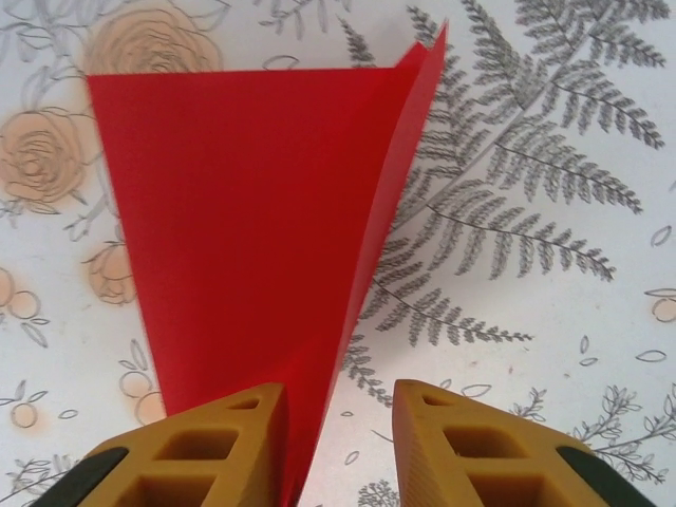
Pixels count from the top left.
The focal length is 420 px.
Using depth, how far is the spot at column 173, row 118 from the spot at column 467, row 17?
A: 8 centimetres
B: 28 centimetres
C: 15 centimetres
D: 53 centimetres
A
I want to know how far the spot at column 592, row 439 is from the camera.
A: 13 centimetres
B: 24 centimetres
A
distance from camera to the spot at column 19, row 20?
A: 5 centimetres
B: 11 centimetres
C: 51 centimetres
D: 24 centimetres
B
